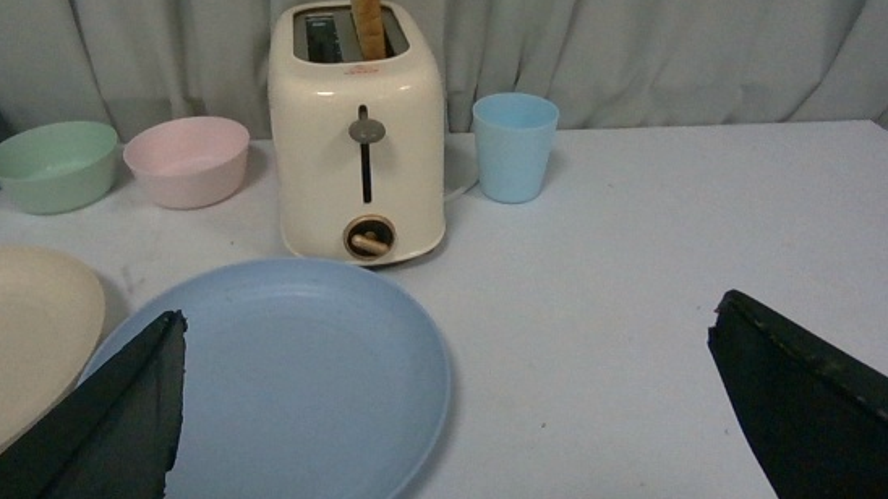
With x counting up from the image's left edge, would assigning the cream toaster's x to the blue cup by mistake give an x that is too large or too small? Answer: too small
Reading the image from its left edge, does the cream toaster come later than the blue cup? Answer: no
